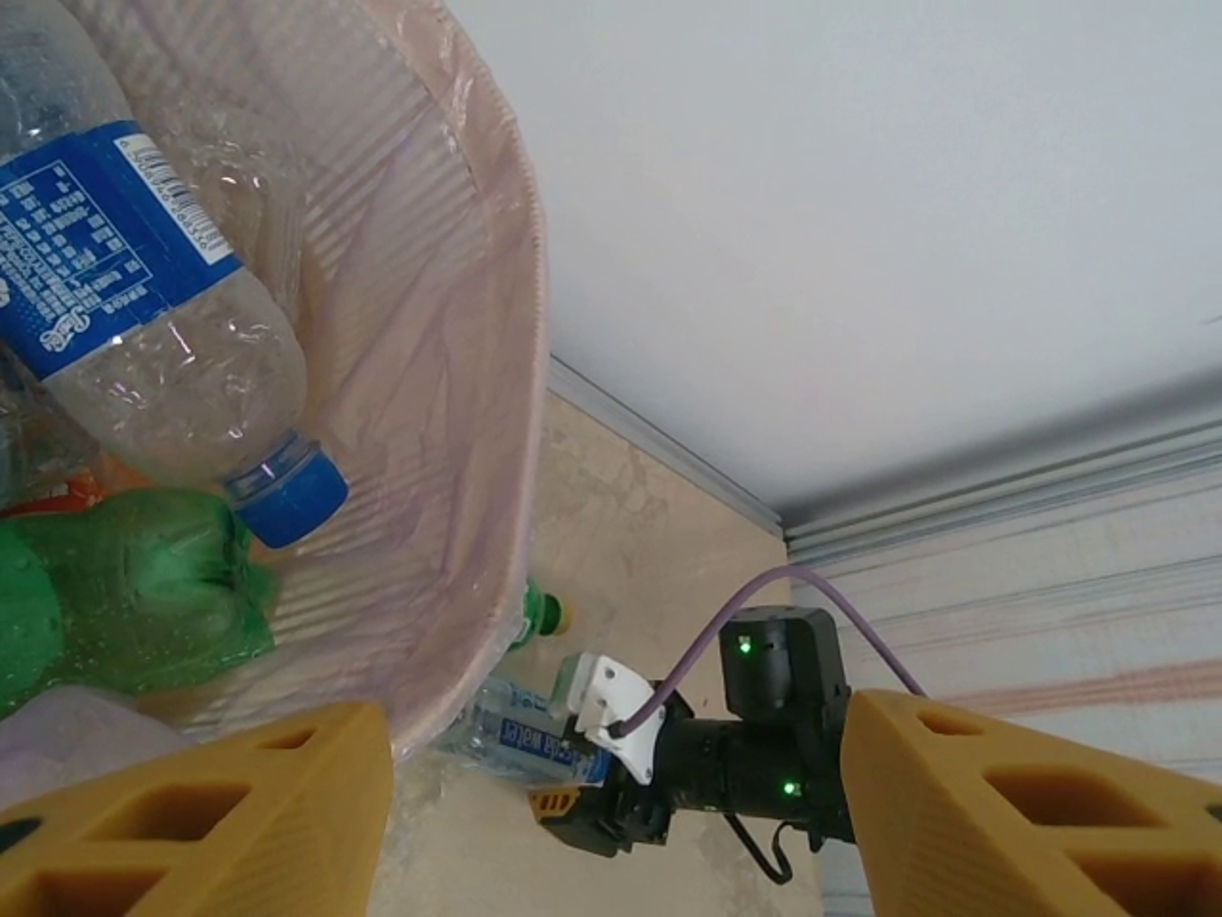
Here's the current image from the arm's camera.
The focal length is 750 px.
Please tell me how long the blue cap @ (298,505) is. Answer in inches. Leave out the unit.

1.2

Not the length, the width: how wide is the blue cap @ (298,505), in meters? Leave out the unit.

0.016

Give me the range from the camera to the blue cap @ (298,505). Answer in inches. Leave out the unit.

8.4

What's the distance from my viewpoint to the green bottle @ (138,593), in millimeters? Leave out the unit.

201

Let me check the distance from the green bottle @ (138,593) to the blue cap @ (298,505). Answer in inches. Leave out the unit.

1.9

